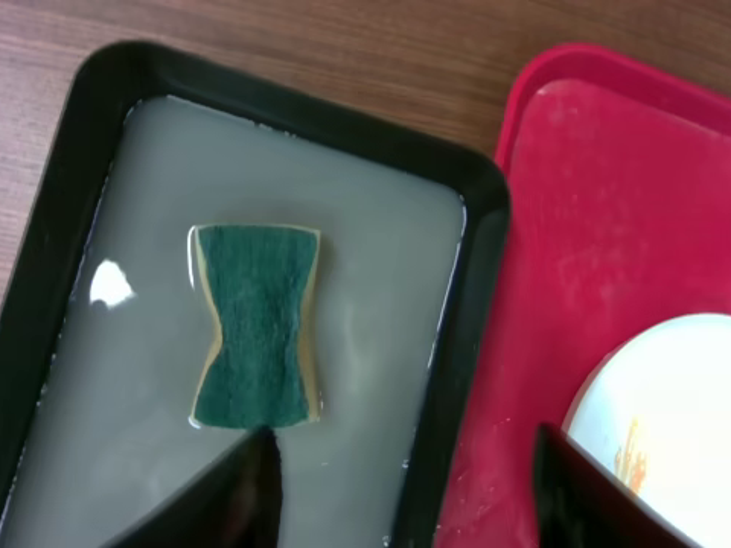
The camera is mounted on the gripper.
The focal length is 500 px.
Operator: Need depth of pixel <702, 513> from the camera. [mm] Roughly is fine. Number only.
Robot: 273
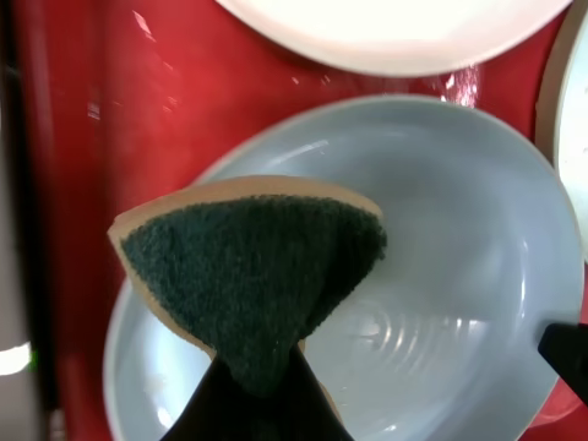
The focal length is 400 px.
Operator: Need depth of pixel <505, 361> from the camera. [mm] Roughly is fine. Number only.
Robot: 187
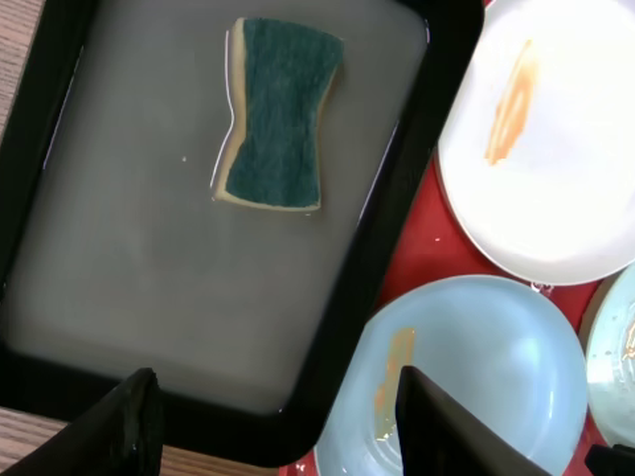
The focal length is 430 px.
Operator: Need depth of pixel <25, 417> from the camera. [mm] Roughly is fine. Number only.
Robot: 224
